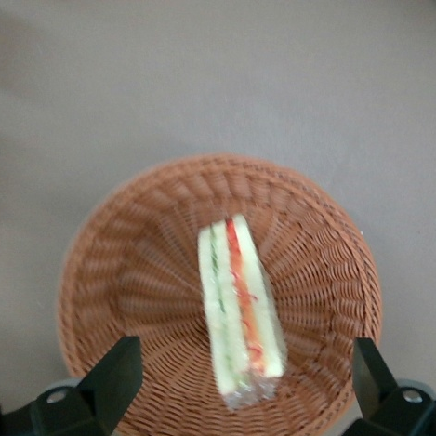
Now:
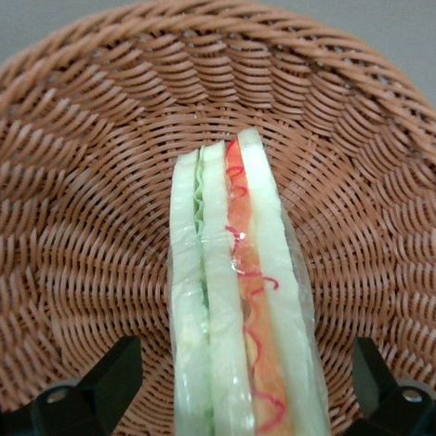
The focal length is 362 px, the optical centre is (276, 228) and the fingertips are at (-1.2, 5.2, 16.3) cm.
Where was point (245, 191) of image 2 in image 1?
[238, 252]
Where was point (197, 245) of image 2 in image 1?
[215, 281]
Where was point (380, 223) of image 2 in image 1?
[319, 259]
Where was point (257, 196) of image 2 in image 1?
[245, 254]
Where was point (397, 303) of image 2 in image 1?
[334, 306]
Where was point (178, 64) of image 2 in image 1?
[199, 183]
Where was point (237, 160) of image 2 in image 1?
[233, 234]
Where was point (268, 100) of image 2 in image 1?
[248, 196]
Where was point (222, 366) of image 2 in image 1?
[232, 337]
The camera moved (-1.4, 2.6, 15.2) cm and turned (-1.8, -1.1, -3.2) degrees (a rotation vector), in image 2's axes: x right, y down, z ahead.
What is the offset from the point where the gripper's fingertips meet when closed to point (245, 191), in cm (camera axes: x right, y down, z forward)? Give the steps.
Match in image 1: (238, 252)
Lens distortion: small
Corrected for the turn = (238, 252) rotated by (1.8, 1.1, 3.2) degrees = (244, 239)
Parallax in y = 239 - 191 = 48 px
Pixels from centre = 239 - 228 = 11 px
Depth = (focal length × move down - pixels from centre × move ahead) / parallax = (362 × 2.6 - 11 × 15.2) / 48 = (941.2 - 167.2) / 48 = 774 / 48 = 16.1 cm
Right of the camera = (x - centre x) × depth / focal length = (245 - 276) × 16.1 / 362 = -1.4 cm
Down from the camera = (y - centre y) × depth / focal length = (191 - 228) × 16.1 / 362 = -1.6 cm
From the fingertips = (right, down, depth) - fingertips = (-1.4, -1.6, 16.1) - (-1.2, 5.2, 16.3) = (-0.2, -6.8, -0.2) cm
Between the fingers? no
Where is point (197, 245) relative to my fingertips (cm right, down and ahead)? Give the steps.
Match in image 1: (215, 281)
Lens distortion: small, but the shift is too small to rely on once the turn is undone
Depth by eye ≈ 14.5 cm
Right of the camera = (x - centre x) × depth / focal length = (197 - 276) × 14.5 / 362 = -3.2 cm
Down from the camera = (y - centre y) × depth / focal length = (245 - 228) × 14.5 / 362 = 0.7 cm
From the fingertips = (right, down, depth) - fingertips = (-3.2, 0.7, 14.5) - (-1.2, 5.2, 16.3) = (-2.0, -4.5, -1.8) cm
Between the fingers? no
